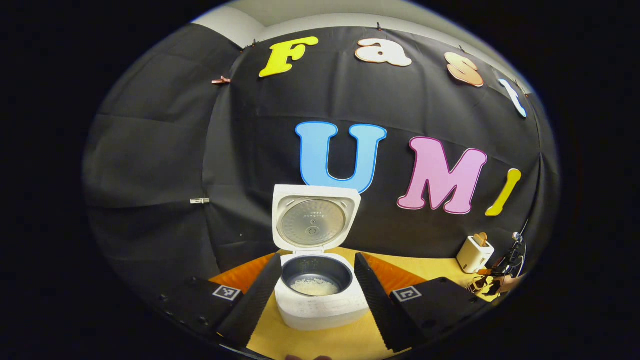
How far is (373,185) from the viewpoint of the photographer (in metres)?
0.560

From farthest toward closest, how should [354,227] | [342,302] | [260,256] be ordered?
[260,256] > [354,227] > [342,302]

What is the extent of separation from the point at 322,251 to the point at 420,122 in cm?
60.6

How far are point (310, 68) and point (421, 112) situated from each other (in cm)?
49.0

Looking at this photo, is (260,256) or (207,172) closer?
(207,172)

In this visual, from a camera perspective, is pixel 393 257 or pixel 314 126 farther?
pixel 393 257

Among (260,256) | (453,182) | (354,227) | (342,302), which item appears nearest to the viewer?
(342,302)

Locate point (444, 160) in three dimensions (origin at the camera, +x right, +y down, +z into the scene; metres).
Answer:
(0.447, -0.097, 0.440)

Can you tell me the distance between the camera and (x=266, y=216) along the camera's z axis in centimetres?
79.8

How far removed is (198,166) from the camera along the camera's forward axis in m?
0.602

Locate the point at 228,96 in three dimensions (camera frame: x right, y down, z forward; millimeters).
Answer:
(-491, -537, 636)

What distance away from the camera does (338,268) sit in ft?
1.412

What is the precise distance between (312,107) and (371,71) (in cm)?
29.6

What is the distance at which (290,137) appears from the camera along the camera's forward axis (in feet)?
1.999

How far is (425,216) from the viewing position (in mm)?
528

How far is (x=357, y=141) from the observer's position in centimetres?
52.6

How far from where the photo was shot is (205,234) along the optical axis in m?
0.628

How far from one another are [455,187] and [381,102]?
0.455m

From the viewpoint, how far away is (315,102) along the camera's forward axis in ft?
1.781

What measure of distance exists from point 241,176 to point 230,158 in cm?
11.8

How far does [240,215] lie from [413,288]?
2.769ft

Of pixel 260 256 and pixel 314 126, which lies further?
pixel 260 256

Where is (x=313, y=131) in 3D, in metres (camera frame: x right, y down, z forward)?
(-0.023, -0.221, 0.568)
